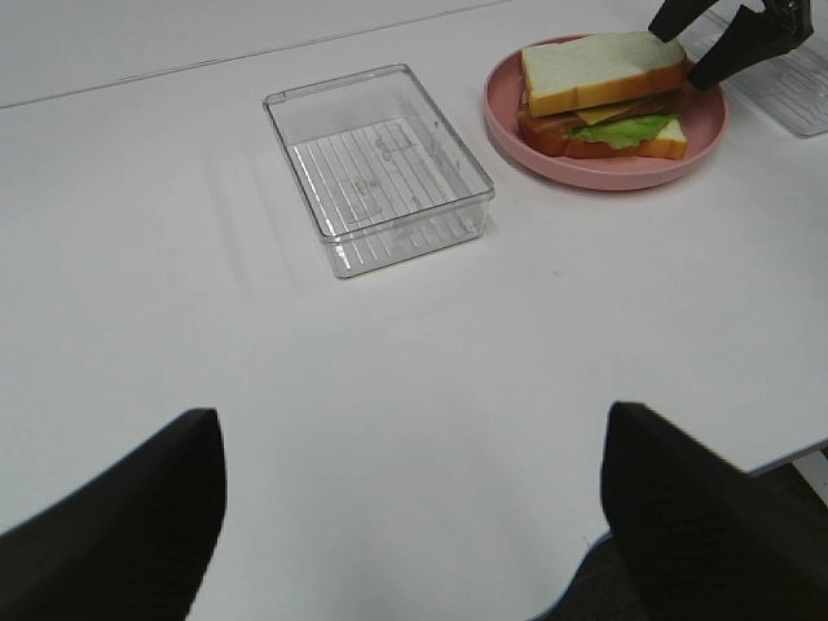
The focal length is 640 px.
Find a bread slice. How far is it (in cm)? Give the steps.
Position in the image: (597, 70)
Endpoints: (525, 83), (684, 53)
Span in pixels = √((684 − 525)² + (83 − 53)²) = 162 px
True span ≈ 13.7 cm
Distance = focal length × true span / span in pixels = 640 × 13.7 / 162 = 54.1 cm
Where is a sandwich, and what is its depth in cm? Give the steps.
Position in the image: (604, 96)
Endpoints: (524, 93), (686, 95)
Span in pixels = √((686 − 524)² + (95 − 93)²) = 162 px
True span ≈ 14.5 cm
Distance = focal length × true span / span in pixels = 640 × 14.5 / 162 = 57.3 cm
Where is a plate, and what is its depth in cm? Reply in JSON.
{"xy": [705, 113], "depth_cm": 56.1}
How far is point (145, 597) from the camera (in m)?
0.088
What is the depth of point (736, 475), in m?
0.090
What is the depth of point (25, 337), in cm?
44.8
